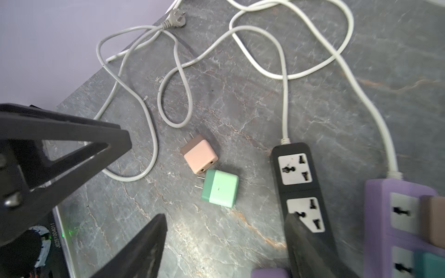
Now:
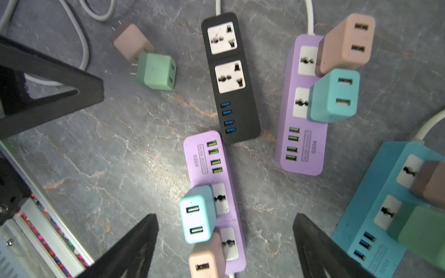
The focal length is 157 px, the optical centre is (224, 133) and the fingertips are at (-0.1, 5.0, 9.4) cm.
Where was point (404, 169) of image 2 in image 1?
out of view
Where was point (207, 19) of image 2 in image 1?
[278, 146]
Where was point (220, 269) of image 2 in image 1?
out of view
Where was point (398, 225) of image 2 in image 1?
out of view
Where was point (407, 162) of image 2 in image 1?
out of view
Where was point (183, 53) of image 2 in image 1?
[246, 166]
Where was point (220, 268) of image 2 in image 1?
out of view
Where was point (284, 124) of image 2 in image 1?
out of view
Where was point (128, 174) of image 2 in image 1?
out of view
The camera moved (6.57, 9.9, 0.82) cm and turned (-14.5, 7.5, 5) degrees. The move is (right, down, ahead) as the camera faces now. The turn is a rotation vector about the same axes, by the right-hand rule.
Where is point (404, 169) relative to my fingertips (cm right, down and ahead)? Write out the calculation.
Same point in image 1: out of view, so can't triangulate
Depth ≈ 17.6 cm
Right of the camera ≈ 20.3 cm
Down from the camera ≈ 3.8 cm
Offset = (right, down, depth) - fingertips = (20.3, 3.8, 17.6) - (-0.1, 5.0, 9.4) = (20.4, -1.2, 8.2) cm
If I closed now, would that point be between the fingertips? no
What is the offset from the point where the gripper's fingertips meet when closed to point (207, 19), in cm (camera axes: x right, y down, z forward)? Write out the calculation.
Same point in image 1: (278, 146)
Lens distortion: small, but non-square pixels can throw off triangulation
Depth ≈ 20.7 cm
Right of the camera ≈ -2.2 cm
Down from the camera ≈ -14.2 cm
Offset = (right, down, depth) - fingertips = (-2.2, -14.2, 20.7) - (-0.1, 5.0, 9.4) = (-2.1, -19.2, 11.3) cm
If I closed now, would that point be between the fingertips? no
